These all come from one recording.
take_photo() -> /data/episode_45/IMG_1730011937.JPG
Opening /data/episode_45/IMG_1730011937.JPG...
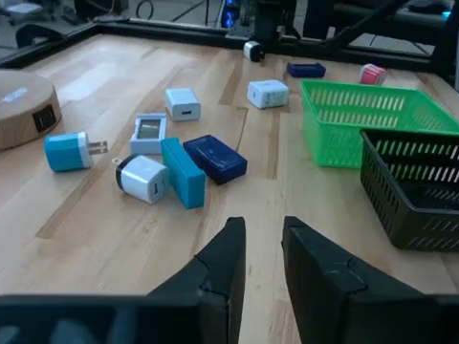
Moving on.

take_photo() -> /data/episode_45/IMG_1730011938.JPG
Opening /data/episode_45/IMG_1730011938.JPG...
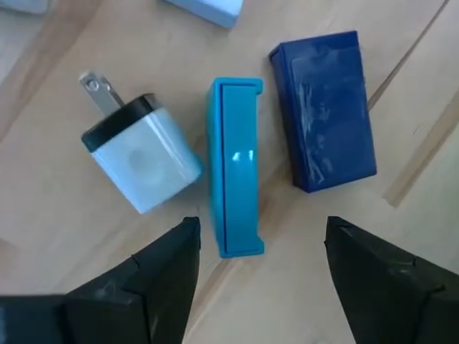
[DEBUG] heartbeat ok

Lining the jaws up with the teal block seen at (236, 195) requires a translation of 10 millimetres left and 13 millimetres up.
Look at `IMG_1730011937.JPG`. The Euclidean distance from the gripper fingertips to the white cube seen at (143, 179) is 161 millimetres.
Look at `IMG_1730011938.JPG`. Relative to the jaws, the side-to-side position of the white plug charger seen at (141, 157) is 42 millimetres left.
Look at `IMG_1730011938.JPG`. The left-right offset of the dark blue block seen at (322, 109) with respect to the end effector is 24 millimetres right.
